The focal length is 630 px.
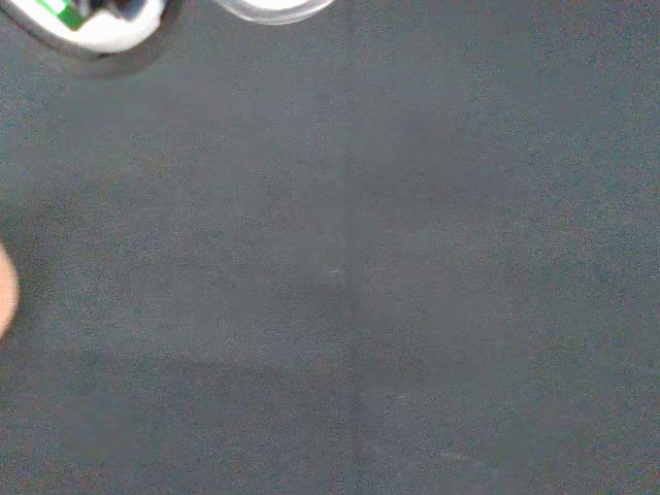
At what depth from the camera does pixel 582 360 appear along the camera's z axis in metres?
0.323

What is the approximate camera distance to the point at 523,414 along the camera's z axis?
0.303 m

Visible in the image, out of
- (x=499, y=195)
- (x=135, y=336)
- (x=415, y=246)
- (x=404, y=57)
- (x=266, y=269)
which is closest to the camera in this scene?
(x=135, y=336)

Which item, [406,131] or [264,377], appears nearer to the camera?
[264,377]

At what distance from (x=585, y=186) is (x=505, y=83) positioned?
86mm

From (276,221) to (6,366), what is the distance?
14.2cm

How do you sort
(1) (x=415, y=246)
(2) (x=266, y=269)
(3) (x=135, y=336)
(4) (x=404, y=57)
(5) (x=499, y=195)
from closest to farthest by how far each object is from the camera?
(3) (x=135, y=336) < (2) (x=266, y=269) < (1) (x=415, y=246) < (5) (x=499, y=195) < (4) (x=404, y=57)

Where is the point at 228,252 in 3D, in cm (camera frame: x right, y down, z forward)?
(-5.3, 0.2, 31.9)

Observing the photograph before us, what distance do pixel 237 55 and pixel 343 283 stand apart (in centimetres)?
16.2

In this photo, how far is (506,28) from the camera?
0.439m

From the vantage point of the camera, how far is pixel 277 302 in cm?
31.0

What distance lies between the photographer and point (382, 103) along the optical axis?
385 mm

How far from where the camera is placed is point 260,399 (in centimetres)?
28.6

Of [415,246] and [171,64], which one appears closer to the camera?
[415,246]

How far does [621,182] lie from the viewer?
38.7cm

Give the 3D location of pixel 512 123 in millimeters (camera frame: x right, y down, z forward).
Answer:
(112, -78, 396)

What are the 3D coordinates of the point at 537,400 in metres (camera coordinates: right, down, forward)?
(0.099, 0.074, 0.308)

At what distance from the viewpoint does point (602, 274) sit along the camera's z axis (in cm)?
35.1

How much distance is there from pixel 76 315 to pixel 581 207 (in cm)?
28.0

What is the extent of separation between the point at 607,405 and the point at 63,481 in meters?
0.251

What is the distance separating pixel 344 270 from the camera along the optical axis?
325 mm

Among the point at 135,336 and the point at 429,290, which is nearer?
the point at 135,336

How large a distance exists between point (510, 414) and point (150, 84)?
26.4 cm
